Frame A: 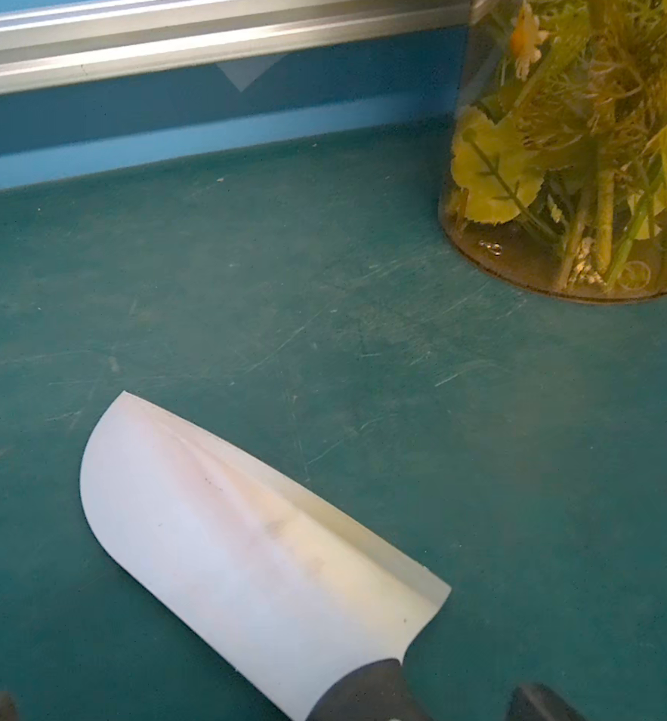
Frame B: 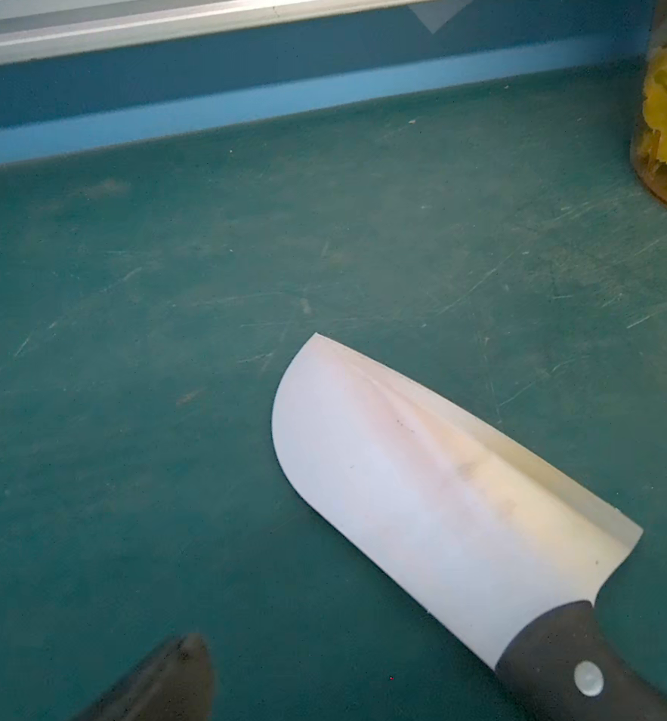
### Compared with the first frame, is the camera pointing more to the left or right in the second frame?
Left.

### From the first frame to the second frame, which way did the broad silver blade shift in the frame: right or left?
Right.

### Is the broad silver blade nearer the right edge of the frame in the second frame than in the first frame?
Yes.

